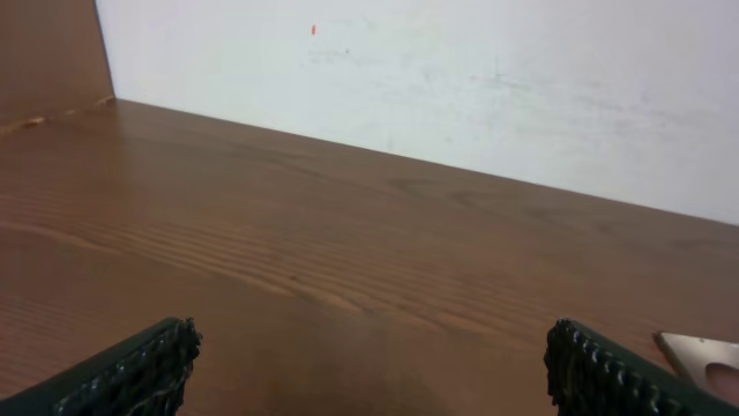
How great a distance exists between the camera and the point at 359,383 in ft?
0.869

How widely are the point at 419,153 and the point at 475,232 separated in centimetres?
20.0

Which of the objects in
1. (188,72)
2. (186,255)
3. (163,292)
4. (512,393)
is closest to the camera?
(512,393)

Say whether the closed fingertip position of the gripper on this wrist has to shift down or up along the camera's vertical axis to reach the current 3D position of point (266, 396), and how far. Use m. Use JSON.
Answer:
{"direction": "down", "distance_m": 0.091}

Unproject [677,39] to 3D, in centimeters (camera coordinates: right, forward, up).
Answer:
(39.5, 48.2, 21.8)

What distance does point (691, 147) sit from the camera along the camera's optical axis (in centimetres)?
54.2

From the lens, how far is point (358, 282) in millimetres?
350

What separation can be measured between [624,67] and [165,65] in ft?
2.251

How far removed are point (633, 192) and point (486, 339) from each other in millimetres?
438

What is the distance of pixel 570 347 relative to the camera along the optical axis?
0.087 meters

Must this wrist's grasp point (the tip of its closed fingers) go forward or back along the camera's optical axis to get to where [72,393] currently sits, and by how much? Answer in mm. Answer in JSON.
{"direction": "back", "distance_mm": 34}

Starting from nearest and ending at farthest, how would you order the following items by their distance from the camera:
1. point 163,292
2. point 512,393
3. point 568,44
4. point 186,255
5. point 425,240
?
point 512,393 → point 163,292 → point 186,255 → point 425,240 → point 568,44

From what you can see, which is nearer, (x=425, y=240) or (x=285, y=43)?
(x=425, y=240)

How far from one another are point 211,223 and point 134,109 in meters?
0.366

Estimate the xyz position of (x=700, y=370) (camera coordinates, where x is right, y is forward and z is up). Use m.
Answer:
(0.277, 0.314, -0.137)

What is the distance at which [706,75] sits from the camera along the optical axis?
496mm

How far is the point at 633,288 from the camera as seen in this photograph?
409mm

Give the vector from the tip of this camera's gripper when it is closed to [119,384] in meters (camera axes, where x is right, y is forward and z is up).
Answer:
(-0.048, -0.023, -0.001)

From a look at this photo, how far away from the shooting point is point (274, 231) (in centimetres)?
39.7

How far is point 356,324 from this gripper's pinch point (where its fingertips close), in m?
0.222

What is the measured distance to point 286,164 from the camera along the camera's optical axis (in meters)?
0.530

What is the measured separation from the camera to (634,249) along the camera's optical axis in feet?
1.580

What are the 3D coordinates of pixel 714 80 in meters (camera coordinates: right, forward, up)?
(0.457, 0.497, 0.171)

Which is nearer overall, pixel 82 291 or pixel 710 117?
pixel 82 291

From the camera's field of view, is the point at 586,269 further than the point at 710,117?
No

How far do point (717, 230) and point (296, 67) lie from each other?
690 millimetres

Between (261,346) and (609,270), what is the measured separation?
38.7 cm
